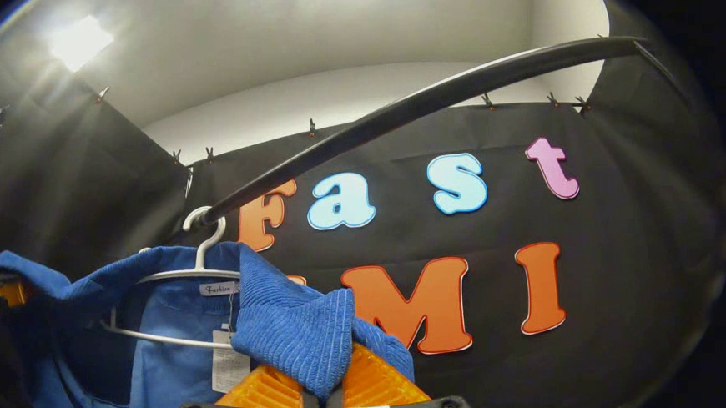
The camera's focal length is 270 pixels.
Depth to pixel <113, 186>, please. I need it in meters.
Somewhere near 0.678 m.
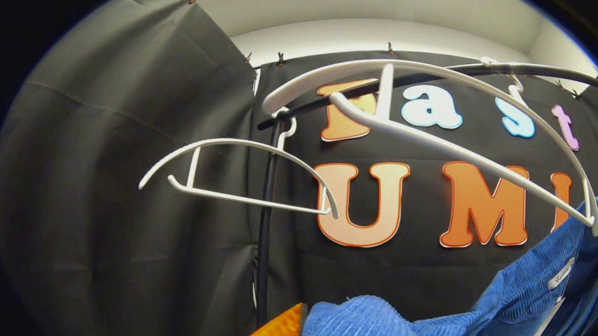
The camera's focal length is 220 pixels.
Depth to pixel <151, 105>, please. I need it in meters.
Somewhere near 0.476 m.
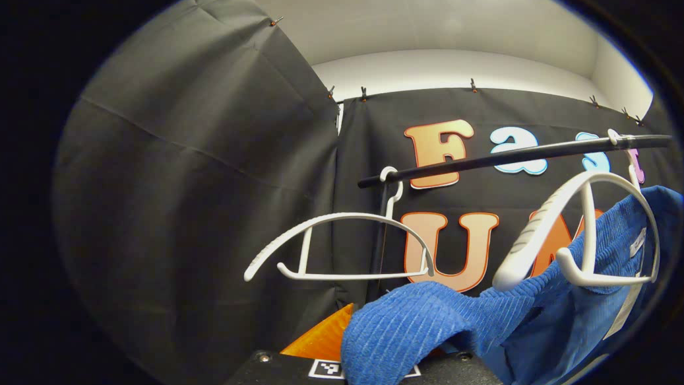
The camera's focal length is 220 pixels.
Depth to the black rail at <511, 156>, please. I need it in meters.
Somewhere near 0.188 m.
